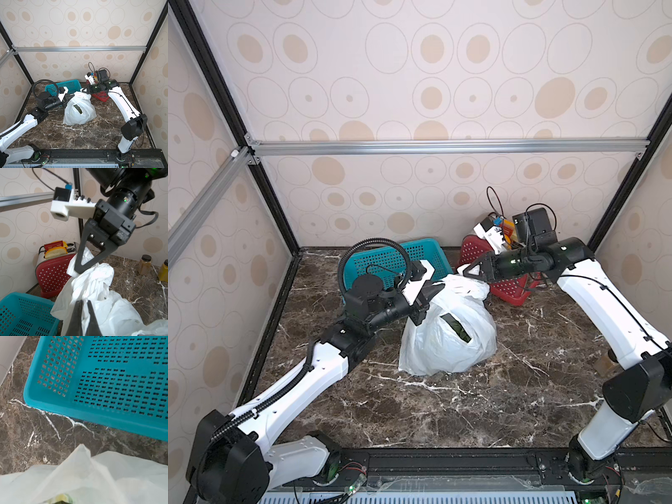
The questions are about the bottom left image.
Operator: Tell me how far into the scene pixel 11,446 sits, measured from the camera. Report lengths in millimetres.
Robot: around 577 mm
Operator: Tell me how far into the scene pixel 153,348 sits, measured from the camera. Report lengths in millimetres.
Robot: around 437 mm
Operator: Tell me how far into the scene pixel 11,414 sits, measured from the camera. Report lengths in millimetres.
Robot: around 611 mm
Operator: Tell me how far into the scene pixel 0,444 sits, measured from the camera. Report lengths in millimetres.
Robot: around 602 mm
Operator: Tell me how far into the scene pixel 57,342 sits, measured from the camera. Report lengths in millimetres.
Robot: around 474 mm
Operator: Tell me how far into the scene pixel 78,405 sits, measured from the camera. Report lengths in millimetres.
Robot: around 494 mm
